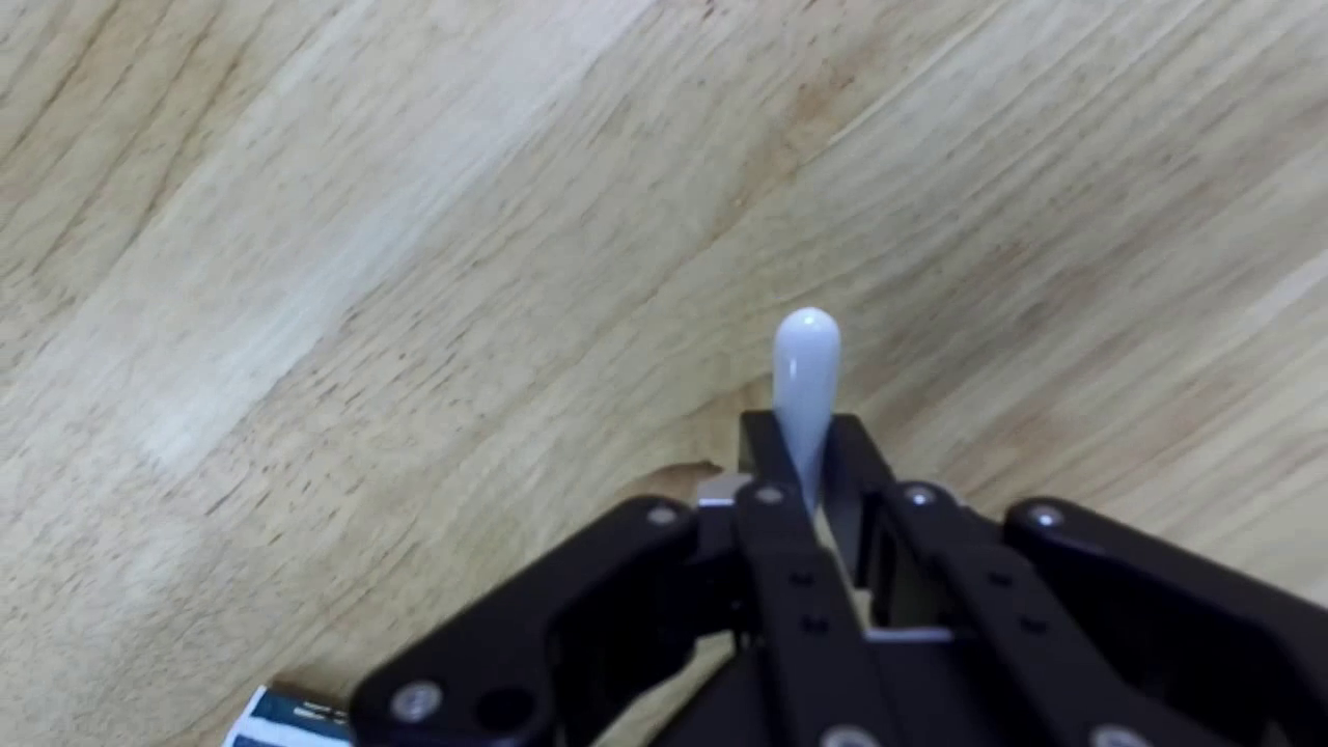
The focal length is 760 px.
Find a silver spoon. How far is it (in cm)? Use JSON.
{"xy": [807, 359], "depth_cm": 16.3}
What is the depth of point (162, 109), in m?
0.19
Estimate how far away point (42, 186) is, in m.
0.20
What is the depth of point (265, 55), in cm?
18.5
